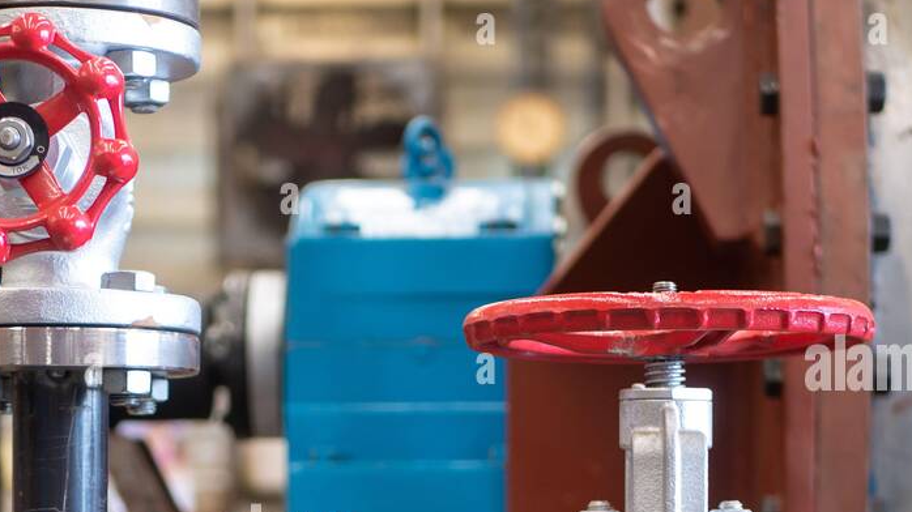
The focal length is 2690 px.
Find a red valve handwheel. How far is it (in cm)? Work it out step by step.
Location: (664, 327)
Edges: (463, 329), (874, 319)
Span in pixels = √((874 − 463)² + (329 − 319)²) = 411 px
Physical span ≈ 19.8 cm
Distance = focal length × physical span / span in pixels = 2690 × 19.8 / 411 = 129.6 cm
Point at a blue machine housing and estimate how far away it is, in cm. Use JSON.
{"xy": [404, 341], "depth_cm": 209.7}
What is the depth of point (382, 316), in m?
2.090
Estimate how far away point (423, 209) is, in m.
2.153
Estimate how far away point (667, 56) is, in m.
1.734
